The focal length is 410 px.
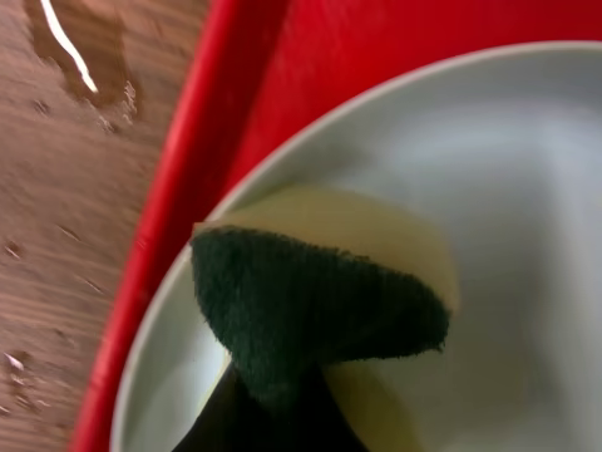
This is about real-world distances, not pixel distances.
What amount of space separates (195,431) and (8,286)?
0.069 meters

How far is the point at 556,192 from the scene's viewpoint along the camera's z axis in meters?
0.103

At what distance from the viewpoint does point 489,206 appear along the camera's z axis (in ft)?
0.335

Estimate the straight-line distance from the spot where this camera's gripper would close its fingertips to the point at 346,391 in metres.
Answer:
0.022

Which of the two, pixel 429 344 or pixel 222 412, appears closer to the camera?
pixel 222 412

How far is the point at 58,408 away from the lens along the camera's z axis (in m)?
0.103

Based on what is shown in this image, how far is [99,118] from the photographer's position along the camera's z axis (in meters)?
0.092

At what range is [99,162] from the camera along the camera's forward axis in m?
0.094

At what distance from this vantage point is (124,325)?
98 mm

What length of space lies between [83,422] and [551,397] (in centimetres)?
12.8

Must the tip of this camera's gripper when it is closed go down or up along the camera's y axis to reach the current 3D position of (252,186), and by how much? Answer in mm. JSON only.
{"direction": "up", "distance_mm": 43}

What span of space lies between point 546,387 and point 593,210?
0.050 meters

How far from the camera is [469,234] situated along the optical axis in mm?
103

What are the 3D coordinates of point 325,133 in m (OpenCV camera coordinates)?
(0.005, -0.020, 0.090)

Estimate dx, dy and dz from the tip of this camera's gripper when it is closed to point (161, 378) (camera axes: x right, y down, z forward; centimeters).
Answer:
(-2.7, 0.3, 0.2)

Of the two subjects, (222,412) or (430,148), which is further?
(430,148)

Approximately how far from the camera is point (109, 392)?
0.101m

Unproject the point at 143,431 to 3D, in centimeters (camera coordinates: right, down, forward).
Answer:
(-3.9, 5.1, 9.8)

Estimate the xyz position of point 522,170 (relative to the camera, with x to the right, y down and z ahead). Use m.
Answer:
(0.053, -0.013, 0.101)

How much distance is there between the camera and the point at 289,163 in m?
0.090

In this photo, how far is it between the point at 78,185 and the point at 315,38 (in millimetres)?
66

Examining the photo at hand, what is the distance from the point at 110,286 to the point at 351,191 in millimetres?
64

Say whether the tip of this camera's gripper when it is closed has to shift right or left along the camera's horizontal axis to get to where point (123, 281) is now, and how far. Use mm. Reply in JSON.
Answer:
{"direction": "left", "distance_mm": 37}

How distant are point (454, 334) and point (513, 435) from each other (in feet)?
0.121

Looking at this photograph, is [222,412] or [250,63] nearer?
[222,412]
